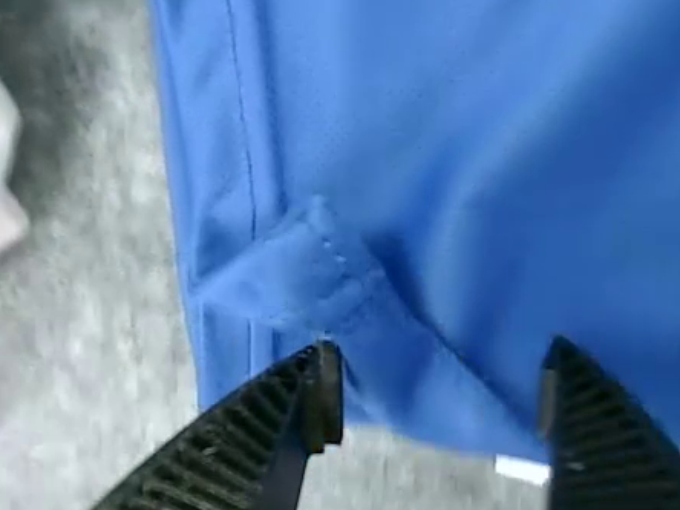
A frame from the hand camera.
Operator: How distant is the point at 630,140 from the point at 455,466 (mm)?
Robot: approx. 86 millimetres
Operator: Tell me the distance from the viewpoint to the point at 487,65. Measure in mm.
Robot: approx. 138 millimetres
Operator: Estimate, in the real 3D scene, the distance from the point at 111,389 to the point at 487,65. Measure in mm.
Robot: approx. 113 millimetres
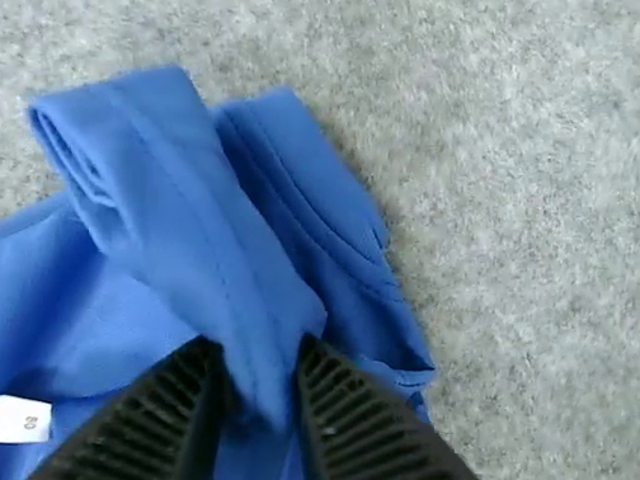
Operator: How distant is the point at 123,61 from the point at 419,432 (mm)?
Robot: approx. 155 millimetres
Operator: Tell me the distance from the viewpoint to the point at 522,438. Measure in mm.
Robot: approx. 194 millimetres
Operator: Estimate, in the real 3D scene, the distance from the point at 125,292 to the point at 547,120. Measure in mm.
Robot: approx. 151 millimetres
